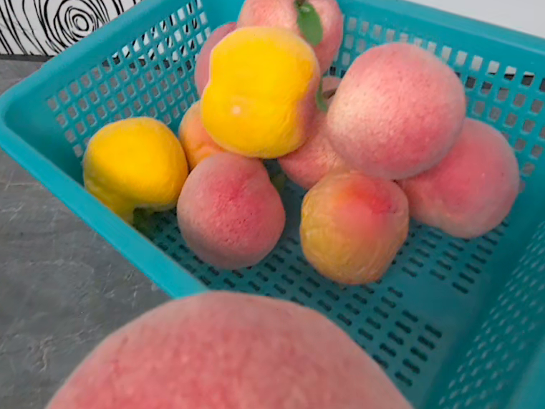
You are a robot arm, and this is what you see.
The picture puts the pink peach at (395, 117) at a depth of 248 mm.
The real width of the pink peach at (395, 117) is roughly 65 mm.
